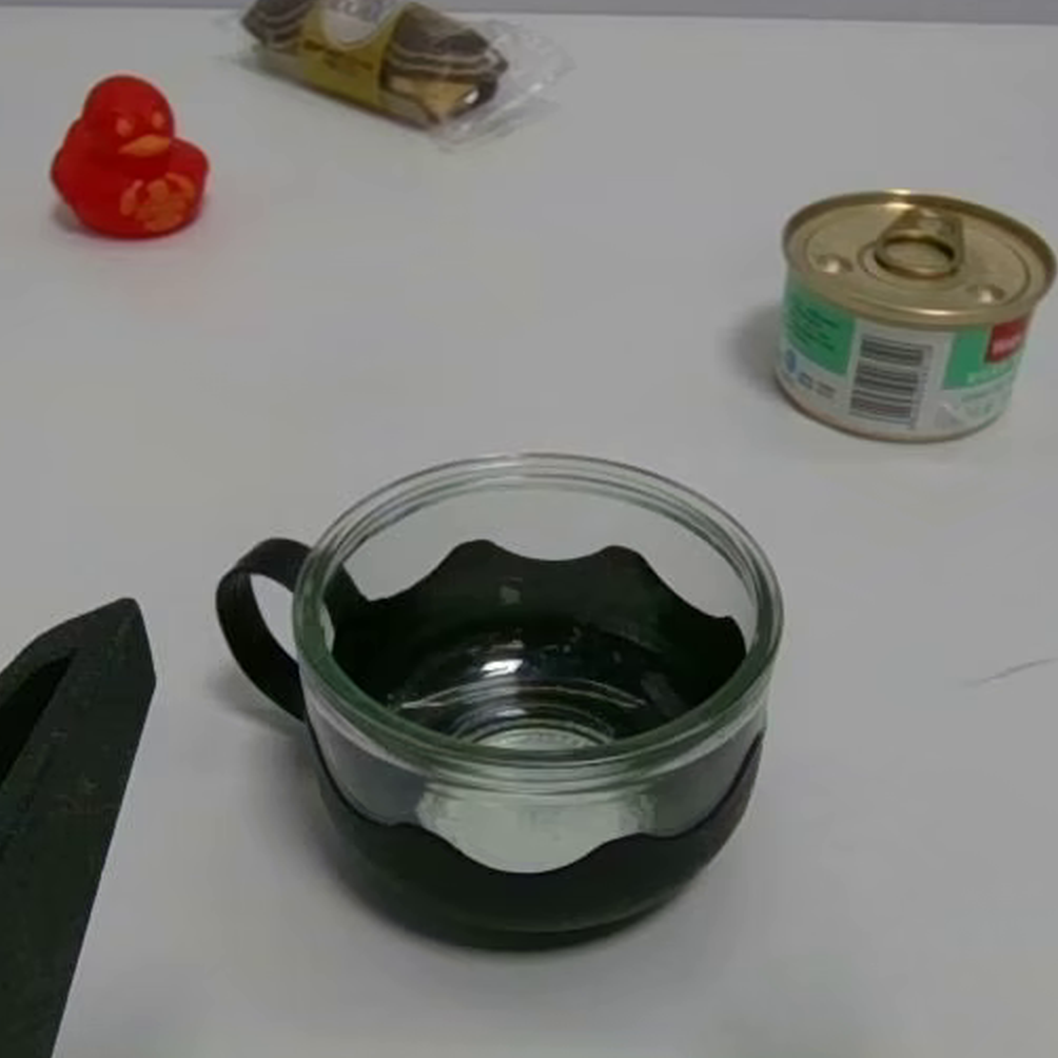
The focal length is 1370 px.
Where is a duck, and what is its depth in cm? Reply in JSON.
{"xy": [131, 173], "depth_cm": 40.0}
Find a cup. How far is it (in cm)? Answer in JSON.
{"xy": [534, 622], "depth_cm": 25.4}
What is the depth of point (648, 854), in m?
0.208
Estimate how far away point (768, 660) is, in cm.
20.4
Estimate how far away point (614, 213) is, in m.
0.432
